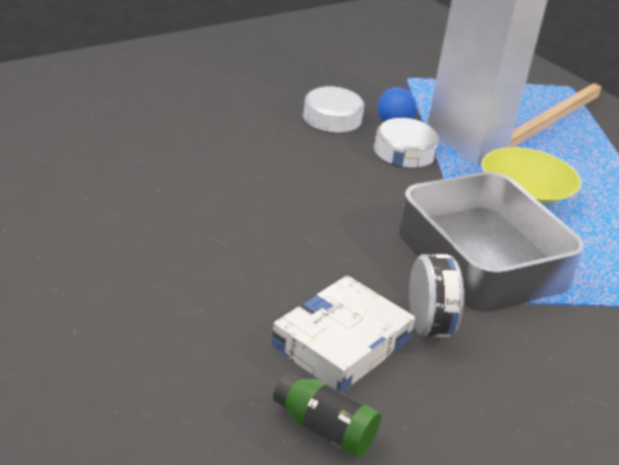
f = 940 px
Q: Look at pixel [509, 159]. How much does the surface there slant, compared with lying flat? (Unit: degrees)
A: 44°
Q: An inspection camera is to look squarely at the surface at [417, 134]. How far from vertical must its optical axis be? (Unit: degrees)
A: 0°
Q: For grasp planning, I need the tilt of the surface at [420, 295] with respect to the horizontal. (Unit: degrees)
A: 90°
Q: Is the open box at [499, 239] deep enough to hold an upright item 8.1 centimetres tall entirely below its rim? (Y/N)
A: N
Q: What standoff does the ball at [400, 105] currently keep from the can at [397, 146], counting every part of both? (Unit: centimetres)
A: 1.3 centimetres
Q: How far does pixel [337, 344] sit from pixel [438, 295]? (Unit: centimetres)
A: 11.3 centimetres
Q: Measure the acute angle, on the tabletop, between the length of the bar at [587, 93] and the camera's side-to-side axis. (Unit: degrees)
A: 48°
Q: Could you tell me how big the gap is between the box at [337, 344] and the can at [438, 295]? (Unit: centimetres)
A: 0.7 centimetres
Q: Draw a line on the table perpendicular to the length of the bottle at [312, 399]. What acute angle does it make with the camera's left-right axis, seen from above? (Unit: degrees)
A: 62°
